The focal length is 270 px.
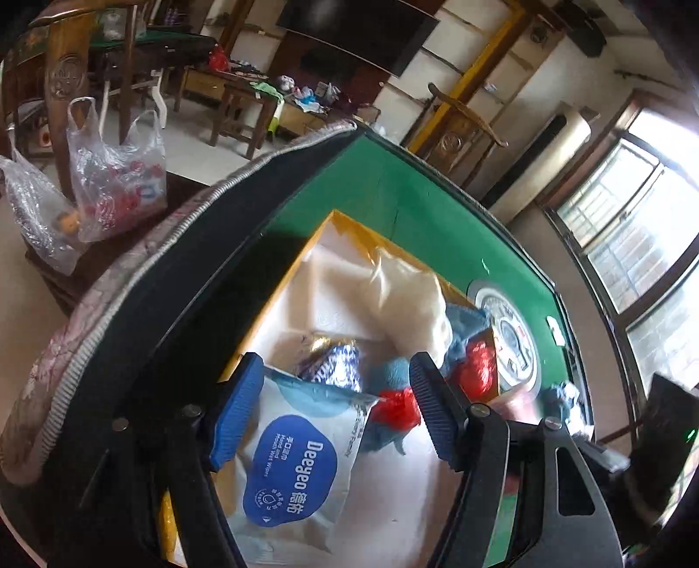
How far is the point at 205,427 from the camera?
67 millimetres

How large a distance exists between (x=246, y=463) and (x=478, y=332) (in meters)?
0.240

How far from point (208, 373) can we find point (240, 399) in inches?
3.41

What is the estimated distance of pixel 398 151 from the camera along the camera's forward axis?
60.9 centimetres

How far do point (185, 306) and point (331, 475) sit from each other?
146mm

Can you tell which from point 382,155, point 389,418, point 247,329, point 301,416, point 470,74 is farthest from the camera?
point 470,74

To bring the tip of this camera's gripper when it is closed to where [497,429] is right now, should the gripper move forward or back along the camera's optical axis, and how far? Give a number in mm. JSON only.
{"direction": "back", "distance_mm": 69}

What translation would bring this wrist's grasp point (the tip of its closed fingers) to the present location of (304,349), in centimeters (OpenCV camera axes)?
(-2.2, 0.8, 5.3)

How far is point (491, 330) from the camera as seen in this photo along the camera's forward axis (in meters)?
0.264

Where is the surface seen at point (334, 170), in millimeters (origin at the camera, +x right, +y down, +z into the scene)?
(-4, -184, 396)

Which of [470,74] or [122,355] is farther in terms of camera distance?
[470,74]

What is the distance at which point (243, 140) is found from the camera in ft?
5.230

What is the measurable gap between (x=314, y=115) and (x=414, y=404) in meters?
2.162

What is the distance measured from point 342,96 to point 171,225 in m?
2.389

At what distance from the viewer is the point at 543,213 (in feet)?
5.407

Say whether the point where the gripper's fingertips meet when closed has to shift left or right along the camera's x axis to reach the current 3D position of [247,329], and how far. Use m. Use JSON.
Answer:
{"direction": "left", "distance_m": 0.065}

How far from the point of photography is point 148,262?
0.533 feet

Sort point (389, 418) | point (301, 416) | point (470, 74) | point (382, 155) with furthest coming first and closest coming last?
point (470, 74), point (382, 155), point (389, 418), point (301, 416)

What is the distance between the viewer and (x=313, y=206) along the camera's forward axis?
311mm

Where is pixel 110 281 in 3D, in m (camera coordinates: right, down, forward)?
(-0.160, -0.004, 0.141)

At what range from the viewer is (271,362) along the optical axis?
0.581 feet

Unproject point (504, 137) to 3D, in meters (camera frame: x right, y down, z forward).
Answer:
(1.398, -1.249, 1.661)

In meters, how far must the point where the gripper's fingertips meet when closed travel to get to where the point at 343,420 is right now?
0.038

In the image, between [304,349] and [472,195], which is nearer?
[304,349]

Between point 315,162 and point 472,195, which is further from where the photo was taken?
point 472,195

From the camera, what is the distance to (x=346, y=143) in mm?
493

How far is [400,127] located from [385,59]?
0.666 metres
